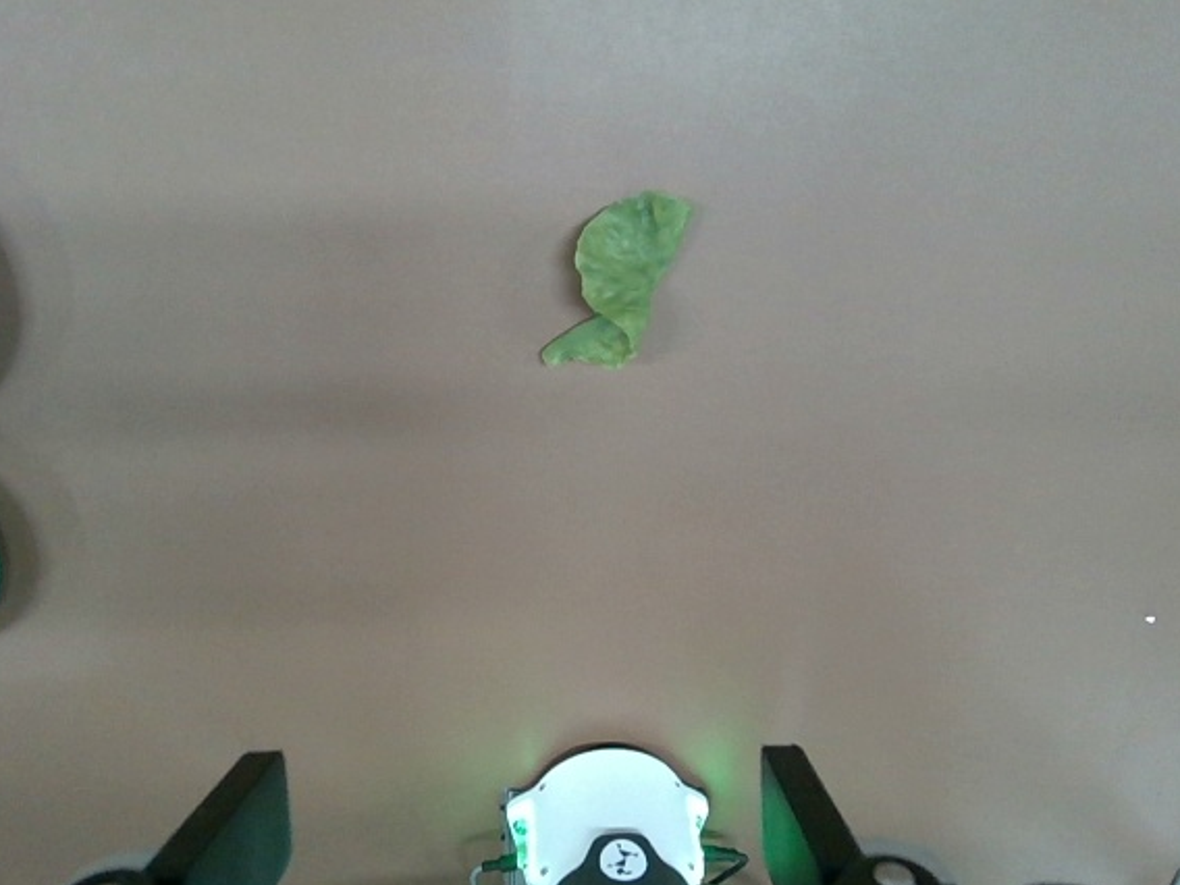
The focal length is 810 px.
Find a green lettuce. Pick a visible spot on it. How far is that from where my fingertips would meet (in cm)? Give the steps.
Where the fingertips would meet: pixel (527, 759), depth: about 16.4 cm
Green lettuce: pixel (628, 244), depth: about 53.9 cm
Forward = object depth - fingertip depth = 53.9 - 16.4 = 37.5 cm
Right of the fingertips: about 4.3 cm
Down from the fingertips: about -20.9 cm
Straight-line distance = sqrt(forward^2 + right^2 + down^2) = sqrt(37.5^2 + 4.3^2 + (-20.9)^2) = 43.1 cm
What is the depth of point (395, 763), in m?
0.722
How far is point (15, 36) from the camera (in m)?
0.475
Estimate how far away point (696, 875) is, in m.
0.680
